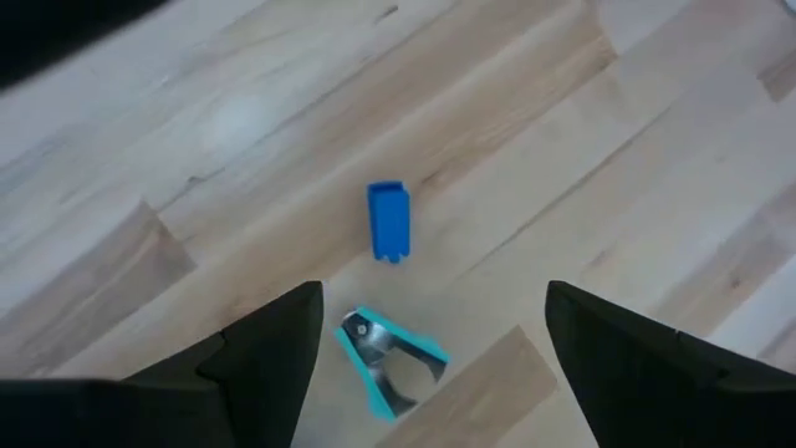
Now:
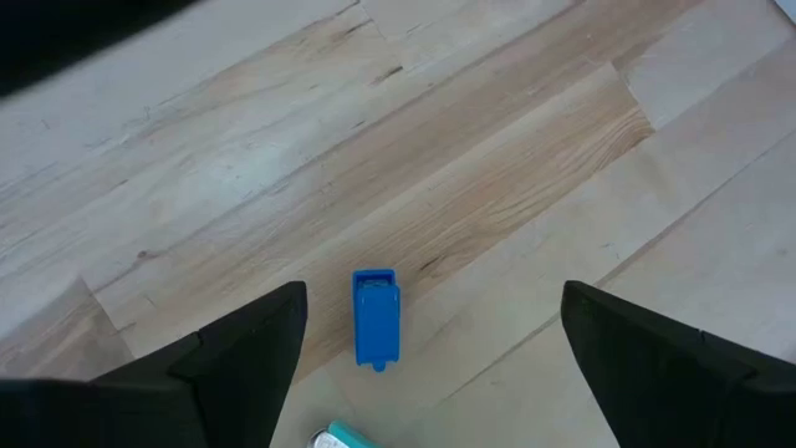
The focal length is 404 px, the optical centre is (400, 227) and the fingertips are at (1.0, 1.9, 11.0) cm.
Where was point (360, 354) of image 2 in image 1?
[377, 250]
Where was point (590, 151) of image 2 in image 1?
[562, 75]
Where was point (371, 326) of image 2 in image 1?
[387, 225]
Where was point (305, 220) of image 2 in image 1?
[324, 145]
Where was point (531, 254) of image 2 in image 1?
[514, 166]
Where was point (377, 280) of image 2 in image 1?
[389, 190]
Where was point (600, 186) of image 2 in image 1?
[571, 106]
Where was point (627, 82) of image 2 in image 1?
[595, 12]
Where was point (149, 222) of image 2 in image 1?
[194, 152]
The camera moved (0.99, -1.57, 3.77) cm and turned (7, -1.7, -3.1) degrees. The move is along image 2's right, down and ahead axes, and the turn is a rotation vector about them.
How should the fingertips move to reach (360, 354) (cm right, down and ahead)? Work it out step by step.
Match in image 1: (377, 250)
Lens distortion: small
With the camera's turn undone = (377, 250) rotated by (-7, 1.7, 3.1) degrees = (386, 299)
Disparity in y = 299 - 354 = -55 px
Pixels from centre = 299 - 227 = 72 px
Depth = (focal length * move down - pixels from centre * move ahead) / disparity = (404 * (-1.57) - 72 * 3.77) / (-55) = (-634.28 - 271.44) / (-55) = -905.72 / (-55) = 16.5 cm
Right of the camera = (x - centre x) * depth / focal length = (360 - 400) * 16.5 / 404 = -1.6 cm
Down from the camera = (y - centre y) * depth / focal length = (354 - 227) * 16.5 / 404 = 5.2 cm
From the fingertips = (right, down, depth) - fingertips = (-1.6, 5.2, 16.5) - (1.0, 1.9, 11.0) = (-2.6, 3.3, 5.5) cm
Between the fingers? no
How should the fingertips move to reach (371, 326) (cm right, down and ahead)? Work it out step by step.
Match in image 1: (387, 225)
Lens distortion: small
With the camera's turn undone = (387, 225) rotated by (-7, 1.7, 3.1) degrees = (398, 274)
Disparity in y = 274 - 326 = -52 px
Pixels from centre = 274 - 227 = 47 px
Depth = (focal length * move down - pixels from centre * move ahead) / disparity = (404 * (-1.57) - 47 * 3.77) / (-52) = (-634.28 - 177.19) / (-52) = -811.47 / (-52) = 15.6 cm
Right of the camera = (x - centre x) * depth / focal length = (371 - 400) * 15.6 / 404 = -1.1 cm
Down from the camera = (y - centre y) * depth / focal length = (326 - 227) * 15.6 / 404 = 3.8 cm
From the fingertips = (right, down, depth) - fingertips = (-1.1, 3.8, 15.6) - (1.0, 1.9, 11.0) = (-2.1, 1.9, 4.6) cm
Between the fingers? no
